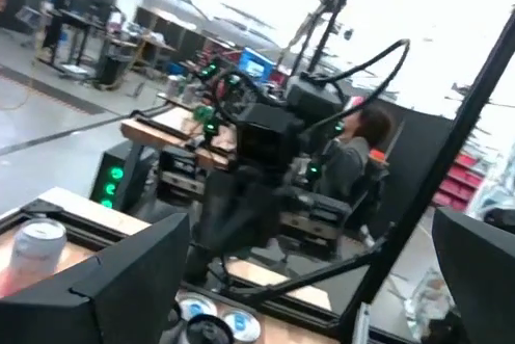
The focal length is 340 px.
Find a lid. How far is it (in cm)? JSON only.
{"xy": [209, 334], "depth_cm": 35.1}
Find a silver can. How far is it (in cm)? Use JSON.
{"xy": [243, 323], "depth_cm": 41.6}
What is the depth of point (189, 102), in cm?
222.2
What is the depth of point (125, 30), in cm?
525.8
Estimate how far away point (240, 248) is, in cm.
27.8
